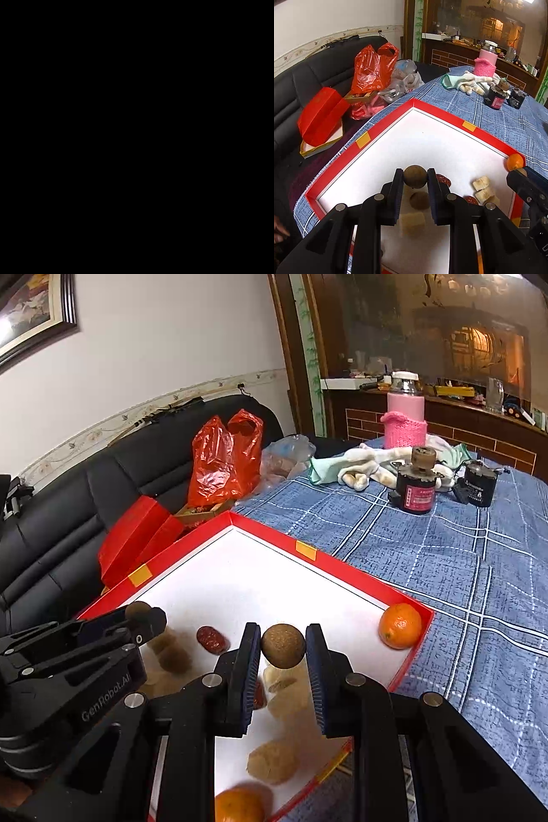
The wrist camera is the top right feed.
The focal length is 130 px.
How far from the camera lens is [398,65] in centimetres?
94.8

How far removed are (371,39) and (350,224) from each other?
1.331 metres

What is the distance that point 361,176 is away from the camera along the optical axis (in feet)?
0.560

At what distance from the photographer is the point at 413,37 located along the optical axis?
48.69 inches

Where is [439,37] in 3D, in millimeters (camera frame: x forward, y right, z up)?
(935, 259, 929)

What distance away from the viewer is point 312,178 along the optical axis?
15.7cm

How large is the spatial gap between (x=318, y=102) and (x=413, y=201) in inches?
27.94

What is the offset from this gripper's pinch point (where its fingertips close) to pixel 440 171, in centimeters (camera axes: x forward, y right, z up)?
(5.1, 3.9, -1.5)

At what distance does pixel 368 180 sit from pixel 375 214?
11.2 cm

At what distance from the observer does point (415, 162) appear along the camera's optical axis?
190 mm

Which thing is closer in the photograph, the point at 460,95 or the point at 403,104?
the point at 403,104

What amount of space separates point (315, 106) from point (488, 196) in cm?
79.2

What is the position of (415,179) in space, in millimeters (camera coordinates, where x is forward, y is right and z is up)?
(109, 4, -37)

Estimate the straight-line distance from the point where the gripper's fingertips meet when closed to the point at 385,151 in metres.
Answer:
0.085

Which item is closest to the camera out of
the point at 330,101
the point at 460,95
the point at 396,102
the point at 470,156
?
the point at 470,156

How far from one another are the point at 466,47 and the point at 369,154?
3.911ft

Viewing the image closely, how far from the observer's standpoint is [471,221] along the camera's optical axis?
0.175ft

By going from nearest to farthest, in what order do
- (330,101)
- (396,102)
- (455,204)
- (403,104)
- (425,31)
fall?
(455,204)
(403,104)
(396,102)
(330,101)
(425,31)

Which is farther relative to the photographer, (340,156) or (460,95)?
(460,95)

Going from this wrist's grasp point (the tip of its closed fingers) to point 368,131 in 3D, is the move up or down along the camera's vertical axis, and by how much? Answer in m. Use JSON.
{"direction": "up", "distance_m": 0.044}

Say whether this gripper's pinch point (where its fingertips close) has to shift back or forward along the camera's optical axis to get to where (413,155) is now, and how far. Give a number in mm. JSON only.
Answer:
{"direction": "forward", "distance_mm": 69}

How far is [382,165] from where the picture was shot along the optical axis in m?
0.185

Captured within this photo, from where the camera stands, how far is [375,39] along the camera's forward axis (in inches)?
37.11

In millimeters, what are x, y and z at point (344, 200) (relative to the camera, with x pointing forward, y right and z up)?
(145, -90, -85)

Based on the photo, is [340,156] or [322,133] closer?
[340,156]

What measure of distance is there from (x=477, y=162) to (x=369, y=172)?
173 mm

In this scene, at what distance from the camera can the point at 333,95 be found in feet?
1.797
